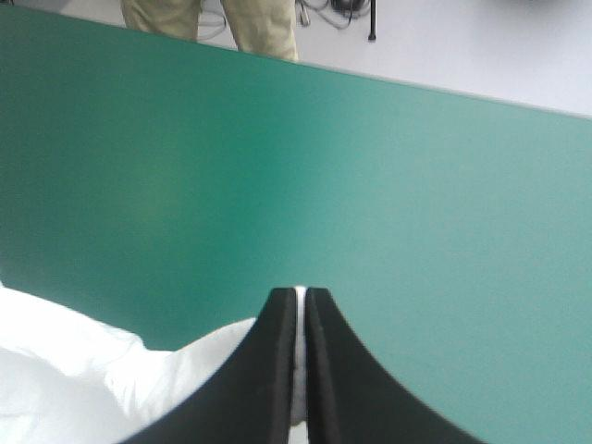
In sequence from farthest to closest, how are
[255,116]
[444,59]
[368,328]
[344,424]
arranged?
[444,59]
[255,116]
[368,328]
[344,424]

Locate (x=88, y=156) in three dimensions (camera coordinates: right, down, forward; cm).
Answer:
(-24.9, -5.3, 55.6)

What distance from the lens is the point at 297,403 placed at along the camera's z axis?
4.40 inches

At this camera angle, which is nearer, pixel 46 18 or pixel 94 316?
pixel 94 316

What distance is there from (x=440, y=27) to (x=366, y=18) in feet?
0.957

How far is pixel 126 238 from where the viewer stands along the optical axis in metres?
0.492

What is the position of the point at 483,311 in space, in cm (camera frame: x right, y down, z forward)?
(17.4, 10.2, 42.4)

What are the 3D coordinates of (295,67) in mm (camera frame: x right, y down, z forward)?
(1, -178, 614)

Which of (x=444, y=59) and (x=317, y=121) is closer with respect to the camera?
(x=317, y=121)

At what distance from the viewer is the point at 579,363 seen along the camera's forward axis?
39.3cm

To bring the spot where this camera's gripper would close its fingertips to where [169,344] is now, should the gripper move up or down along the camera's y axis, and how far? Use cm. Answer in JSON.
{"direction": "down", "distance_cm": 10.2}

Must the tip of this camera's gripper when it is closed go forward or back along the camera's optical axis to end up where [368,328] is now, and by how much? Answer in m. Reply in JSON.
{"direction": "forward", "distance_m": 0.300}

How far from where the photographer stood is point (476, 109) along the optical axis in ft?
1.819

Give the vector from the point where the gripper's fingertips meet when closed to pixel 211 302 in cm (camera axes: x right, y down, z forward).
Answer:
(-8.3, 6.7, 32.5)

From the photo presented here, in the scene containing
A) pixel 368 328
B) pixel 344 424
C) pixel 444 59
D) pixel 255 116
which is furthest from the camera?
pixel 444 59

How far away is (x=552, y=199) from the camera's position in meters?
0.482

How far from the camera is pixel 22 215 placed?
1.694 feet

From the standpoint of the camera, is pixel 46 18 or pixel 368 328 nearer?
pixel 368 328

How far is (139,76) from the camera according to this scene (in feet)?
2.056

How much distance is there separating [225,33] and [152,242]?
1649mm

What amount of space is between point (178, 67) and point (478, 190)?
0.420 metres

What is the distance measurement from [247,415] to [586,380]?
0.425 metres

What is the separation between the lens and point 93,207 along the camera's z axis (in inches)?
20.31

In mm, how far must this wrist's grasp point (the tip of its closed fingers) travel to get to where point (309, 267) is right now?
339

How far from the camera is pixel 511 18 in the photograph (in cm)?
179.7

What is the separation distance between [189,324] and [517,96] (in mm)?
1512

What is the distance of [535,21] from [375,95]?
1.559 meters
